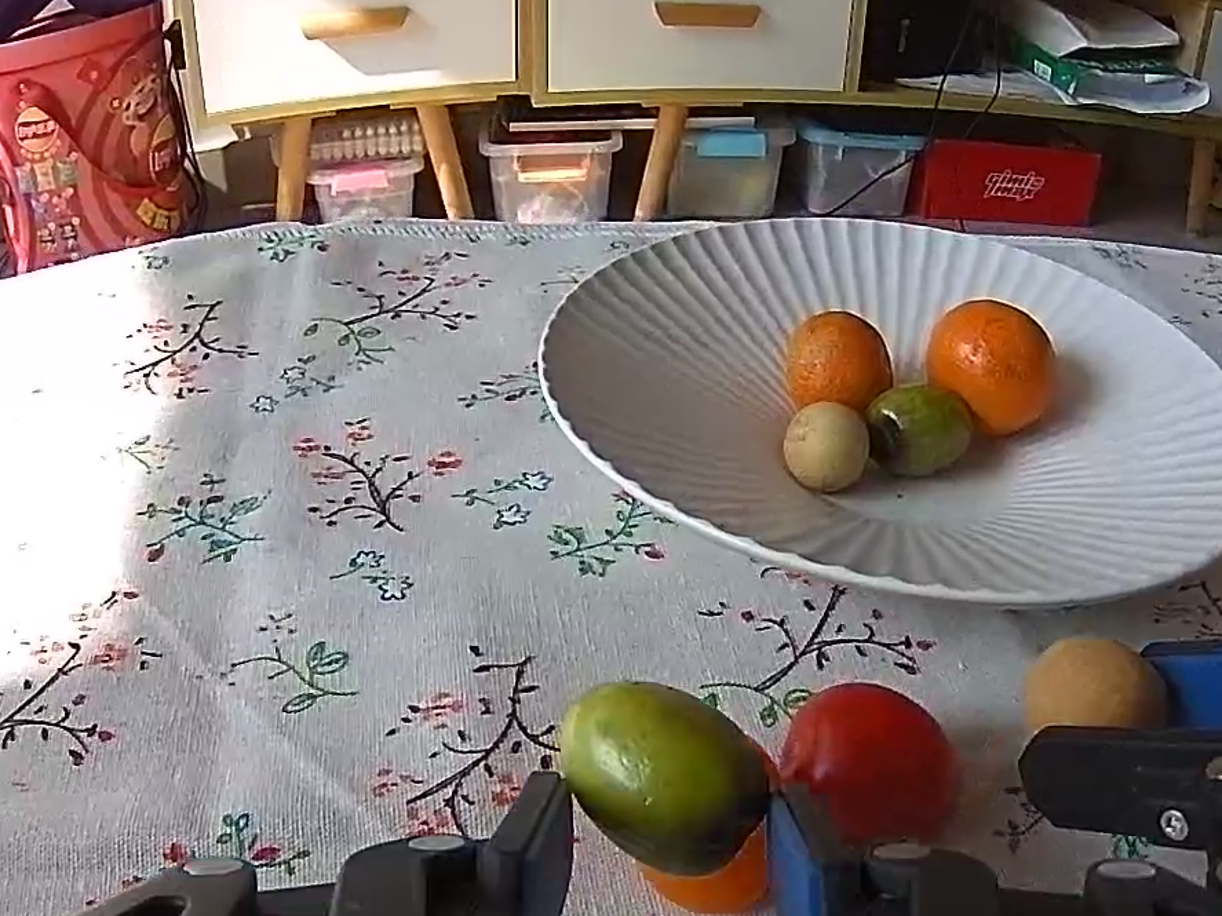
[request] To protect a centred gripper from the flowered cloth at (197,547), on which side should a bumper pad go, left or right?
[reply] left
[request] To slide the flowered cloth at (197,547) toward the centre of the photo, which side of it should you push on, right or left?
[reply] left
